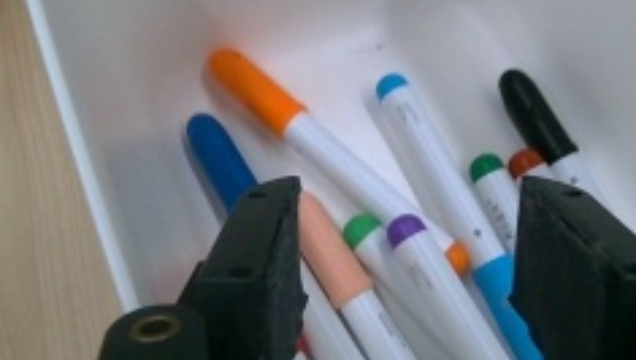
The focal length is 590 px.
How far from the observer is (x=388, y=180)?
9.77 inches

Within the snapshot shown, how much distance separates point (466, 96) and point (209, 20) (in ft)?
0.38

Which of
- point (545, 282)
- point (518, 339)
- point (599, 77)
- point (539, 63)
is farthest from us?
point (539, 63)

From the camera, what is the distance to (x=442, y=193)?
237 millimetres

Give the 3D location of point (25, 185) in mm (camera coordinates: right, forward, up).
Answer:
(-118, 247, -2)

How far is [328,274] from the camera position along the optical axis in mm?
221

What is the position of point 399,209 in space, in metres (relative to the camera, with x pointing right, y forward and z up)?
(0.031, 0.223, -0.011)

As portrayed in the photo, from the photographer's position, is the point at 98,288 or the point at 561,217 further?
the point at 98,288

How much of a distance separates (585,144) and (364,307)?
0.12 meters

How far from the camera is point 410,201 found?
22.8 cm

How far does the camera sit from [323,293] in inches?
8.78

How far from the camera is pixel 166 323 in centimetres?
7.0

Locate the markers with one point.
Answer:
(423, 263)

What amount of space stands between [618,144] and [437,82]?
0.08 meters

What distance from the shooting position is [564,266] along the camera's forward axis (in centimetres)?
8.0

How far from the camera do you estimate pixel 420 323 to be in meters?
0.22

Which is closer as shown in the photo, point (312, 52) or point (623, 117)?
point (623, 117)

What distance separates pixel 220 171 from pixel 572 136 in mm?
149
